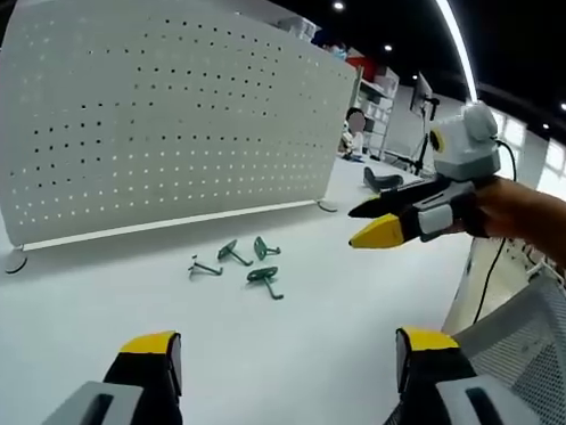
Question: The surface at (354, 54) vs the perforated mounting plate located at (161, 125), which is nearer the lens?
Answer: perforated mounting plate located at (161, 125)

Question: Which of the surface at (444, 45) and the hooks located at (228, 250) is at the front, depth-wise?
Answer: hooks located at (228, 250)

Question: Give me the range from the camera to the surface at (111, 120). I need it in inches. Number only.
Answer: 10.0

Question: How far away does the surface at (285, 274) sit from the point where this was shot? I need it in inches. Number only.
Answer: 13.4

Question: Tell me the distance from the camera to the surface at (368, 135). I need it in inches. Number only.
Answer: 165.9

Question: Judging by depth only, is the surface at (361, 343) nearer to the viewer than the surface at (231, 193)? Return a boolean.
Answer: true

